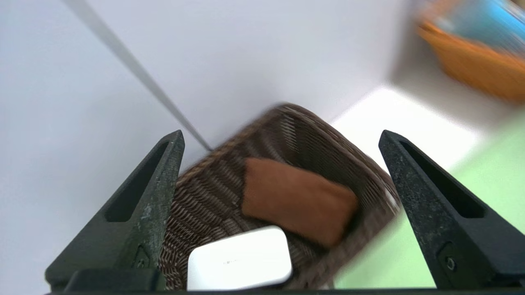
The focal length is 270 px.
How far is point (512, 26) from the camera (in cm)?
29.7
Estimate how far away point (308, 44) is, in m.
0.313
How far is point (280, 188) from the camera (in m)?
0.294
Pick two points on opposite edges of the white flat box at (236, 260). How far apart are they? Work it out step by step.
True span ≈ 12.7 cm
Opposite edges: (187, 267), (289, 253)
Span in the image = √((289 - 187)² + (267 - 253)²) = 103 px
